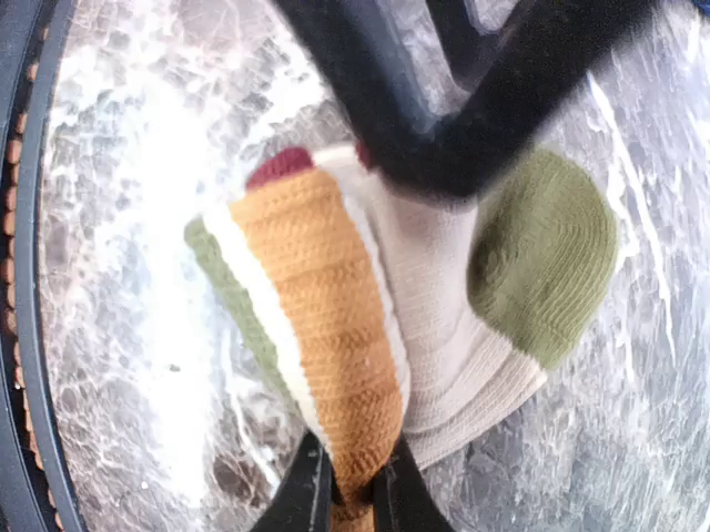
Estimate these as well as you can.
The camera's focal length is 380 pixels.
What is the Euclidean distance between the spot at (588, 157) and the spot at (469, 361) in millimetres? 87 mm
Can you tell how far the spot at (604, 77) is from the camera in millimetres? 115 mm
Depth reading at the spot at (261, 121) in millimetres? 95 mm
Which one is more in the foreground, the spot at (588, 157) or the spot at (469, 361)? the spot at (469, 361)
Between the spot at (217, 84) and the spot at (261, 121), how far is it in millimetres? 17 mm
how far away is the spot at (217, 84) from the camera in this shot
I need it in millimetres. 93 mm
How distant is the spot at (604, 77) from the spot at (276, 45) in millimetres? 126 mm
